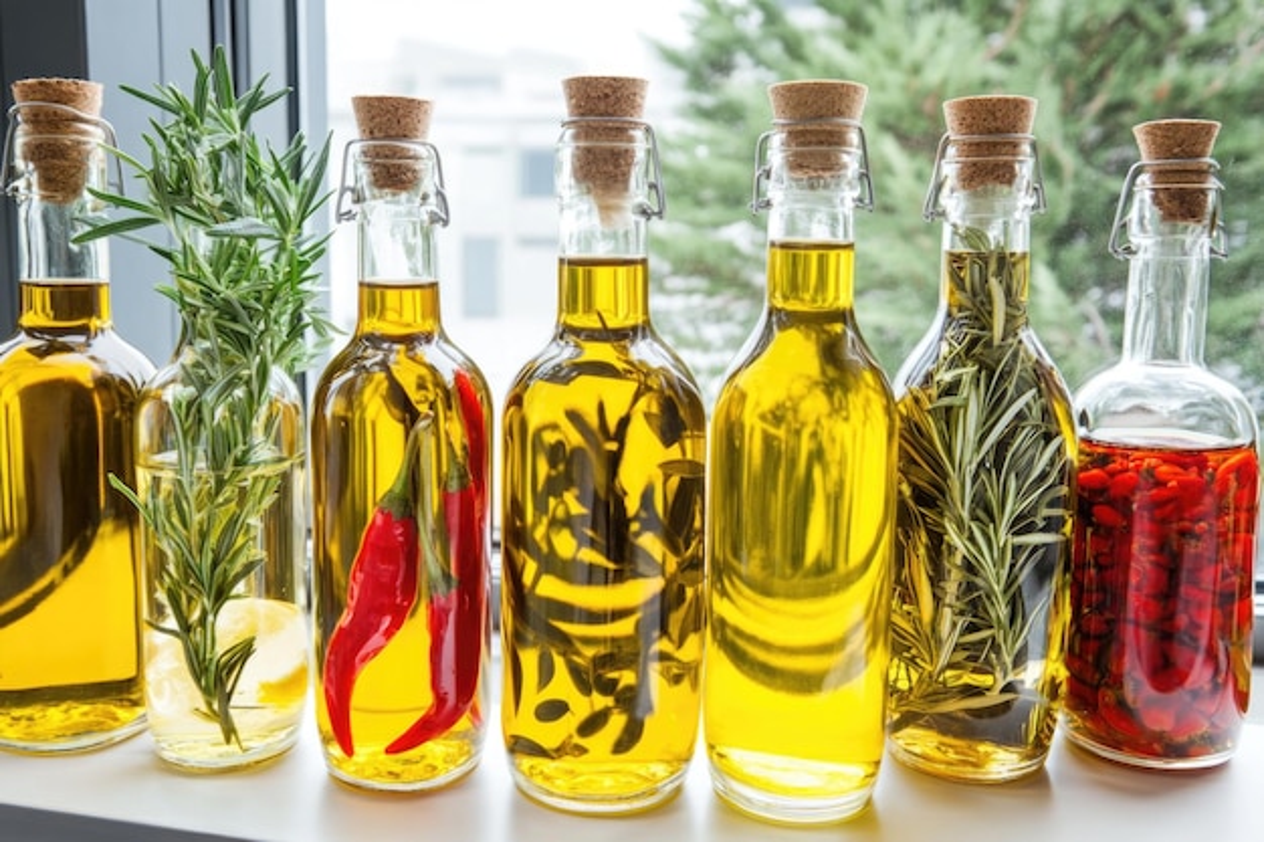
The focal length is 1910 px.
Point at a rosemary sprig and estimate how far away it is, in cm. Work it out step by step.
Position in the image: (223, 346)
Edge pixels: (223, 55), (223, 733)
Size in pixels = 733 − 55 = 678 px
Physical size ≈ 25.3 cm
Distance from the camera = focal length × physical size / size in pixels = 1910 × 25.3 / 678 = 71.3 cm
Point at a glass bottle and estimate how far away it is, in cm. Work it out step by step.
Position in the image: (800, 493)
Edge pixels: (788, 820), (818, 81)
Size in pixels = √((818 − 788)² + (820 − 81)²) = 740 px
Physical size ≈ 26.3 cm
Distance from the camera = focal length × physical size / size in pixels = 1910 × 26.3 / 740 = 67.9 cm
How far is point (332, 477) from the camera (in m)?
0.701
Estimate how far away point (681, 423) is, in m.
0.688
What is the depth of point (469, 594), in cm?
71.2
